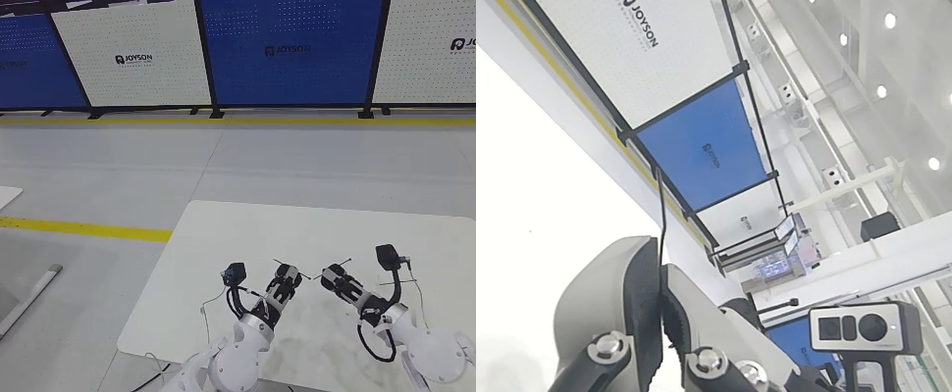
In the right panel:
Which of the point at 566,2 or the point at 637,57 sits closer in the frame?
the point at 566,2

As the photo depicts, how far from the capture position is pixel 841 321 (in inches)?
10.11

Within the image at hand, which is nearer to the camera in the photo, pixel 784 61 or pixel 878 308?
pixel 878 308

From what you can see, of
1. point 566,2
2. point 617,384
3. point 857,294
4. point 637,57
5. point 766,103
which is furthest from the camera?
point 766,103

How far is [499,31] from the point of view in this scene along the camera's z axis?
1.77 metres

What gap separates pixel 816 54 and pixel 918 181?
2.27 metres

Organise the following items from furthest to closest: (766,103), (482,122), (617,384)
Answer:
(766,103)
(482,122)
(617,384)

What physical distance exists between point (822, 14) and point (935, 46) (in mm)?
1888

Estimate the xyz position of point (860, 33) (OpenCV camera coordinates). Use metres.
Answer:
(1.745, -1.927, 5.228)

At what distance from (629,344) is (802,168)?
517.8 cm

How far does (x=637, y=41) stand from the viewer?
7.705 feet

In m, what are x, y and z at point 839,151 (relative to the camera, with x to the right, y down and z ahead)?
(1.640, -0.546, 5.354)

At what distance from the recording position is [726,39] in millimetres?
2658

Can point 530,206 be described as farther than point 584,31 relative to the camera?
No

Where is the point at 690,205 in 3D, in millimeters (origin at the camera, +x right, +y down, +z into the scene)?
(-221, 99, 3358)

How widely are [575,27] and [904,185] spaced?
4107 millimetres

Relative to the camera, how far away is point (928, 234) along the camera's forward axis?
11.294 ft

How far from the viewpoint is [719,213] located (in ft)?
11.44

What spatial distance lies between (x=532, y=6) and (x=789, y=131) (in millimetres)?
3790

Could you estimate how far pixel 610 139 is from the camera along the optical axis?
8.494 ft

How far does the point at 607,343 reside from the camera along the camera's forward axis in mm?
84

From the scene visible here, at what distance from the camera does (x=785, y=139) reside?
5.29 meters

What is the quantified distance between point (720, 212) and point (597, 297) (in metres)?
3.36
